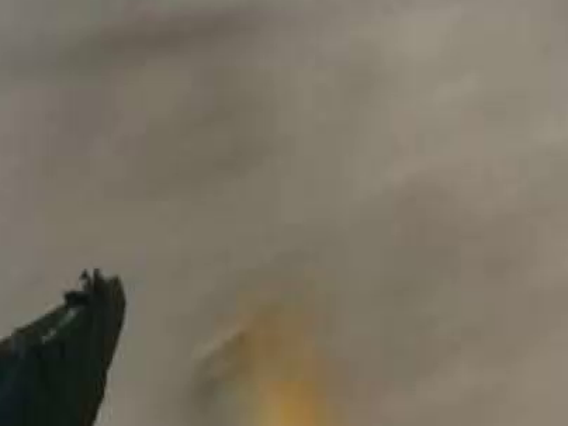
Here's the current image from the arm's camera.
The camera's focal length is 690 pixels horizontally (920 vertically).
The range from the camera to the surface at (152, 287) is 481 millimetres.
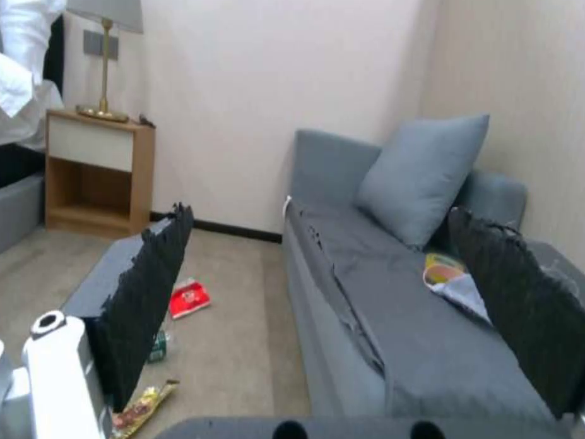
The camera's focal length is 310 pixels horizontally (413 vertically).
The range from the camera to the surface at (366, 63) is 1868 millimetres.
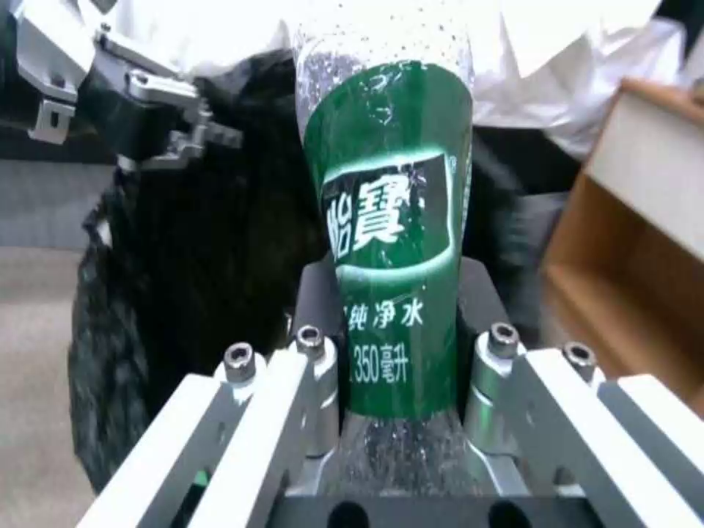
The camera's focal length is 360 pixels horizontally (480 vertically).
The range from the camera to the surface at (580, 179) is 839 millimetres.
